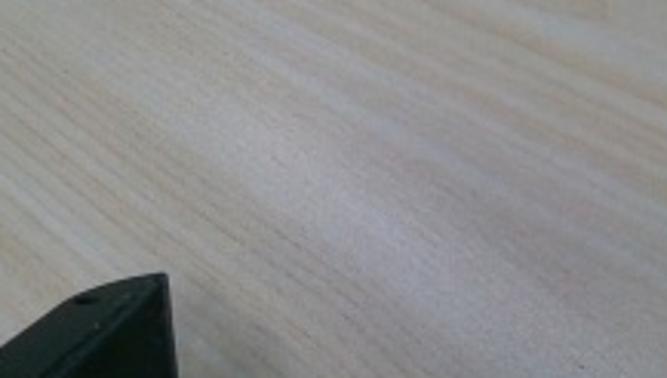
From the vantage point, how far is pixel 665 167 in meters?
0.114

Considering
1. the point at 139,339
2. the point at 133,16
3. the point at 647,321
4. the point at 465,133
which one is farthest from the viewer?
the point at 133,16

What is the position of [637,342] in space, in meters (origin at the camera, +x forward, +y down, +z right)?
(0.098, 0.024, 0.048)

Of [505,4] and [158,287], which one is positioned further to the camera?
[505,4]

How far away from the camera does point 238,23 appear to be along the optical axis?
14.2cm

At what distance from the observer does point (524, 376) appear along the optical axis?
98mm

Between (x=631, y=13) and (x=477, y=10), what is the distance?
31 millimetres

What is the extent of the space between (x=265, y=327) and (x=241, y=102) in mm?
45

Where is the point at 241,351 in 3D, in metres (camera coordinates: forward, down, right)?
(0.107, 0.026, -0.014)

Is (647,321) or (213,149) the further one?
(213,149)

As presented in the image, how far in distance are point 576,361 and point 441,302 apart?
0.076 ft

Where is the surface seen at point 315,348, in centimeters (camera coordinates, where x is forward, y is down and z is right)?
(10.5, 2.5, -0.3)

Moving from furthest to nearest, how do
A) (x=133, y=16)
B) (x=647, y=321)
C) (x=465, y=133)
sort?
1. (x=133, y=16)
2. (x=465, y=133)
3. (x=647, y=321)

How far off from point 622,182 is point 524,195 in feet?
0.058

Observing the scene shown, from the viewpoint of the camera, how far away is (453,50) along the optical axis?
132mm

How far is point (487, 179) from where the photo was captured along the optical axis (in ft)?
0.383

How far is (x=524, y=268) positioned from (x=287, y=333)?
0.040 m

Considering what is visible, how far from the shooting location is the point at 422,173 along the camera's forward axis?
0.119 m

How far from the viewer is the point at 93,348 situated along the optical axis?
0.068 metres

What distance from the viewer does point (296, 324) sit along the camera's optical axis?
108mm

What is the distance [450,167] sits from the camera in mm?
119

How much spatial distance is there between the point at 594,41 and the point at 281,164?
0.217 ft

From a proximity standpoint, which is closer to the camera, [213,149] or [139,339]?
[139,339]
